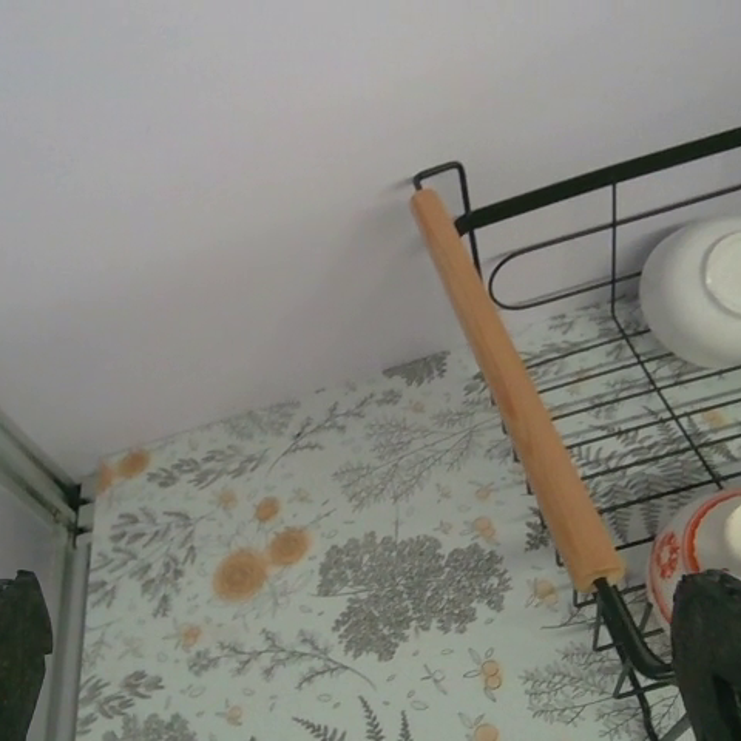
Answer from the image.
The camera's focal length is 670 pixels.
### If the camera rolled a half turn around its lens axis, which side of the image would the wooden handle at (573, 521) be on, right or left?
left

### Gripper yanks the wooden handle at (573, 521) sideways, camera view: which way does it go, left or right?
left

